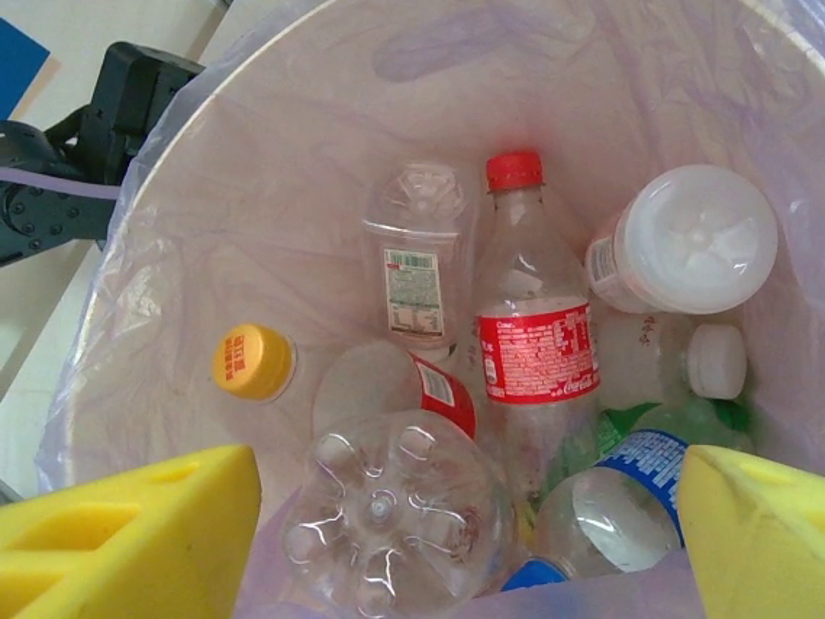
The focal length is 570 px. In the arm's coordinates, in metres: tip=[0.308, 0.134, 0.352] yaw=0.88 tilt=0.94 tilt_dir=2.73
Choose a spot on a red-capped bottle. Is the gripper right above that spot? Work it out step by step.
Red-capped bottle: at (532, 293)
Going straight down, the gripper lands at: (613, 507)
Gap right in the image ≈ -0.030 m
Gap up in the image ≈ 0.102 m
Image right, in the arm's axes = (cos(yaw), sin(yaw)) = (cos(0.88), sin(0.88)) = (0.637, 0.771)
Image up, in the arm's axes = (-sin(yaw), cos(yaw)) = (-0.771, 0.637)
Move = gap right * image right + gap up * image up = -0.030 * (0.637, 0.771) + 0.102 * (-0.771, 0.637) = (-0.098, 0.042) m
Goal = tip + move = (0.308, 0.134) + (-0.098, 0.042) = (0.210, 0.176) m
Distance to move = sqrt((-0.098)^2 + 0.042^2) = 0.107 m
Lined up (within 0.02 m)? 0.107 >= 0.02, so no
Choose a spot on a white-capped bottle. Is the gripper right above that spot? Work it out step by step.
White-capped bottle: at (690, 248)
Going straight down, the gripper lands at: (613, 507)
Gap right in the image ≈ 0.045 m
Gap up in the image ≈ 0.087 m
Image right, in the arm's axes = (cos(yaw), sin(yaw)) = (cos(0.88), sin(0.88)) = (0.637, 0.771)
Image up, in the arm's axes = (-sin(yaw), cos(yaw)) = (-0.771, 0.637)
Move = gap right * image right + gap up * image up = 0.045 * (0.637, 0.771) + 0.087 * (-0.771, 0.637) = (-0.038, 0.090) m
Goal = tip + move = (0.308, 0.134) + (-0.038, 0.090) = (0.270, 0.224) m
Distance to move = sqrt((-0.038)^2 + 0.090^2) = 0.098 m
Lined up (within 0.02 m)? 0.098 >= 0.02, so no
